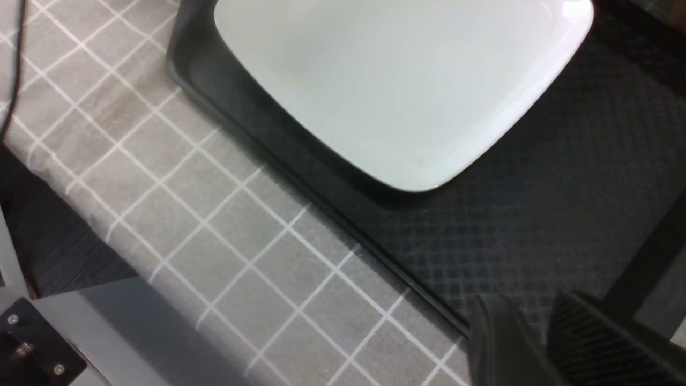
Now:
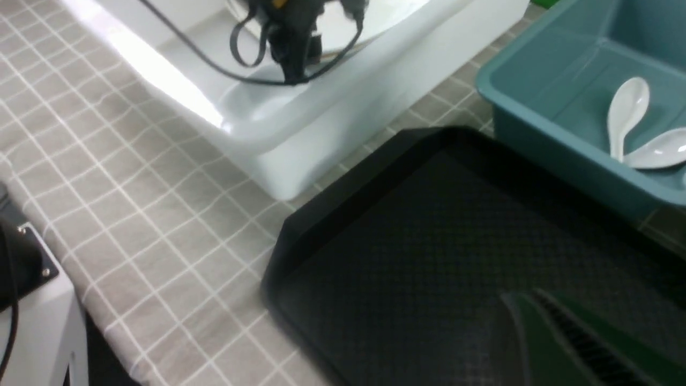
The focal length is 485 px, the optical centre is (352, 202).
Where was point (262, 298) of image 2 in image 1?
[171, 75]
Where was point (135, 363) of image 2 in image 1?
[30, 152]
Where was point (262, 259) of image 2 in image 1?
[165, 29]
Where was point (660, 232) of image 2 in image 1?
out of view
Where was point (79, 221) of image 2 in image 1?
out of view
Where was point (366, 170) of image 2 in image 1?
out of view
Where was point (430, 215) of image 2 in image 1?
out of view
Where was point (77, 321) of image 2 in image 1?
out of view
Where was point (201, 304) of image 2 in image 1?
[99, 84]
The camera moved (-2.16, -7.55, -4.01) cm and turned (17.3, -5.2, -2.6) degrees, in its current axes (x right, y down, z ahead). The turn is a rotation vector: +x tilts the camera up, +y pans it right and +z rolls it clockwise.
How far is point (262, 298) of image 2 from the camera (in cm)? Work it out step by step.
Same point in image 1: (171, 75)
Lens distortion: small
With the camera's turn undone = (171, 75) rotated by (-17.3, 5.2, 2.6) degrees = (227, 219)
Shift in y = 219 - 298 = -79 px
Pixels from centre = 219 - 202 = 17 px
Depth = (focal length × move down - pixels from centre × move ahead) / shift = (485 × (-7.55) - 17 × (-4.01)) / (-79) = (-3661.75 - (-68.17)) / (-79) = -3593.58 / (-79) = 45.5 cm
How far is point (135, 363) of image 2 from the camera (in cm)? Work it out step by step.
Same point in image 1: (30, 152)
Lens distortion: small
With the camera's turn undone = (30, 152) rotated by (-17.3, 5.2, 2.6) degrees = (86, 286)
Shift in y = 286 - 363 = -77 px
Pixels from centre = 286 - 202 = 84 px
Depth = (focal length × move down - pixels from centre × move ahead) / shift = (485 × (-7.55) - 84 × (-4.01)) / (-77) = (-3661.75 - (-336.84)) / (-77) = -3324.91 / (-77) = 43.2 cm
